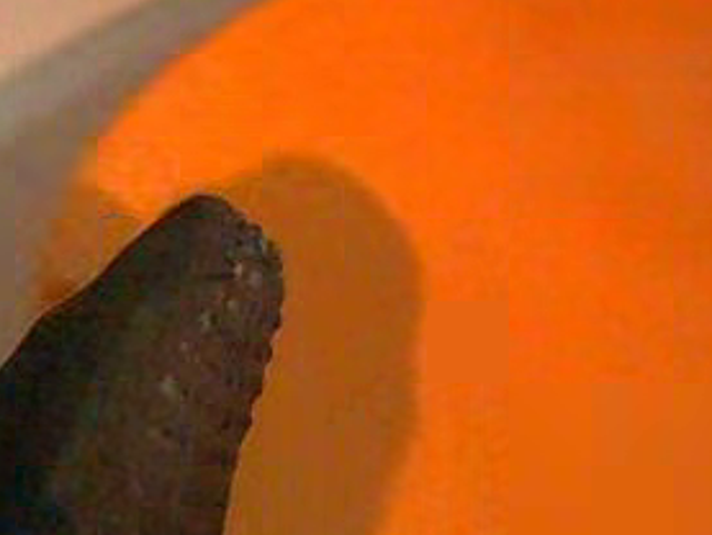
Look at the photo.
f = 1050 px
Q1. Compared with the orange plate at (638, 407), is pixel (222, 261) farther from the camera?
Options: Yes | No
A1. No

